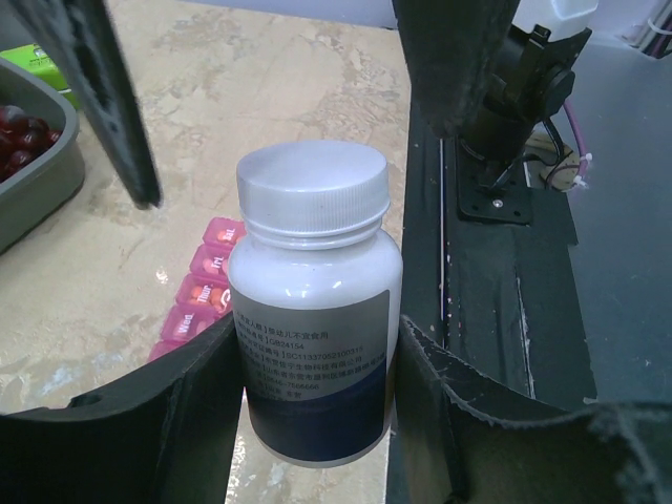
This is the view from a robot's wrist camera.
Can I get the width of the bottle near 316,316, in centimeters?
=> 4.5
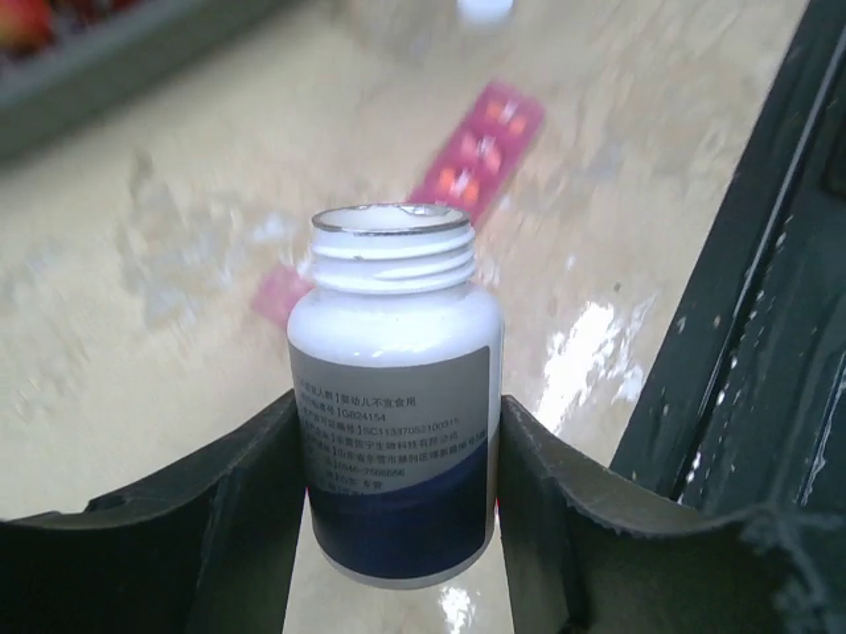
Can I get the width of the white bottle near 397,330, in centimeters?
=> 4.6
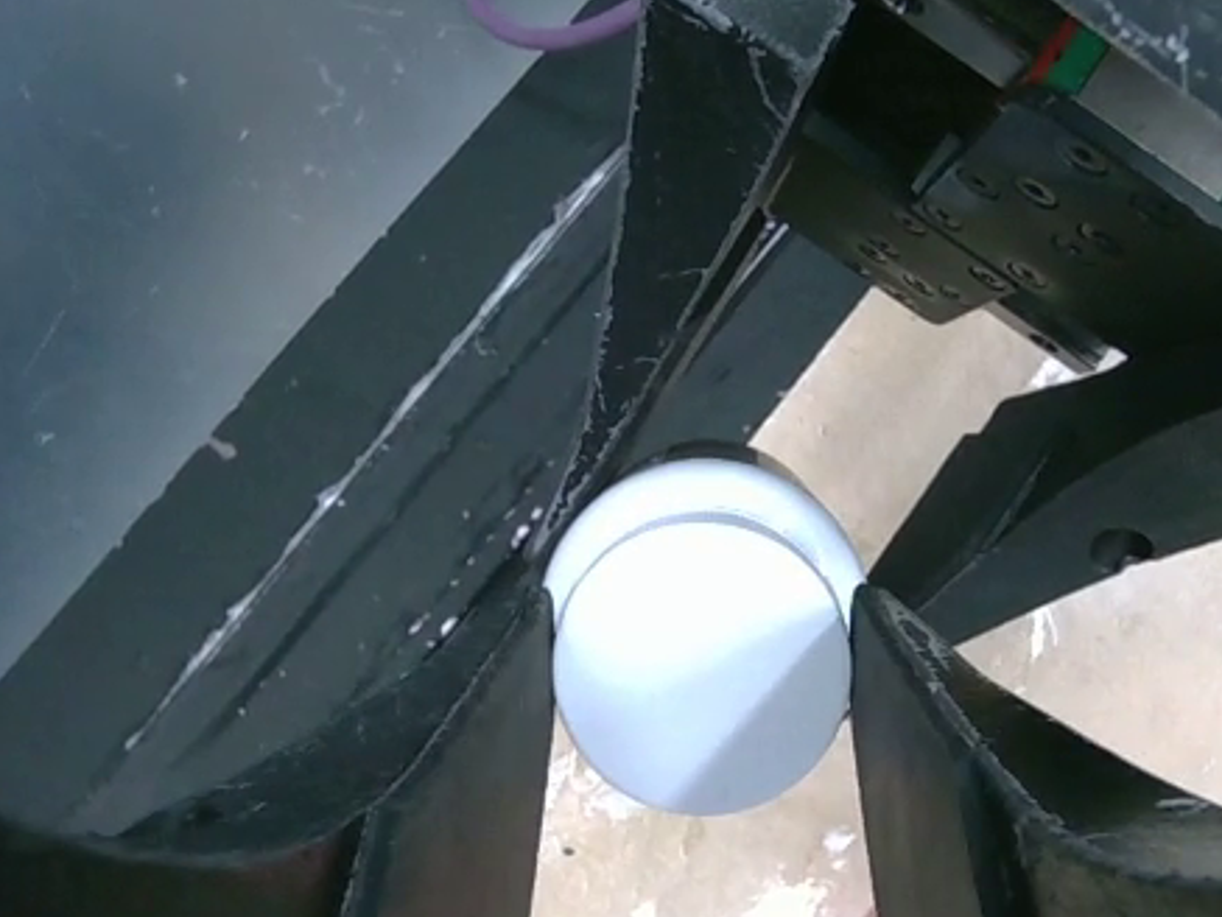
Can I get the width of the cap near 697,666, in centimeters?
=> 3.7
